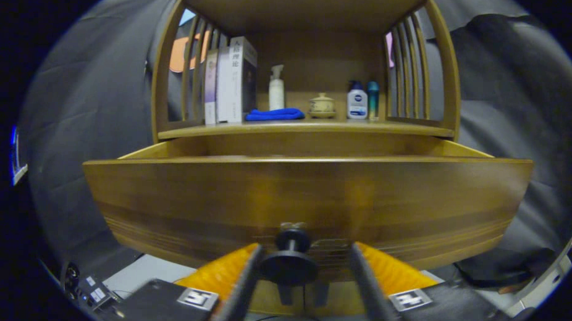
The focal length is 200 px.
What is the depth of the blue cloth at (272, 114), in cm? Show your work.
True span ≈ 14.3 cm
Edges: (245, 116), (303, 113)
Apparent span = √((303 - 245)² + (116 - 113)²) = 58 px
Depth = focal length · true span / apparent span = 200 · 14.3 / 58 = 49.3 cm
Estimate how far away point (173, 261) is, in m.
0.16
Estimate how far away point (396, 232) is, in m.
0.14
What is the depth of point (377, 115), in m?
0.59
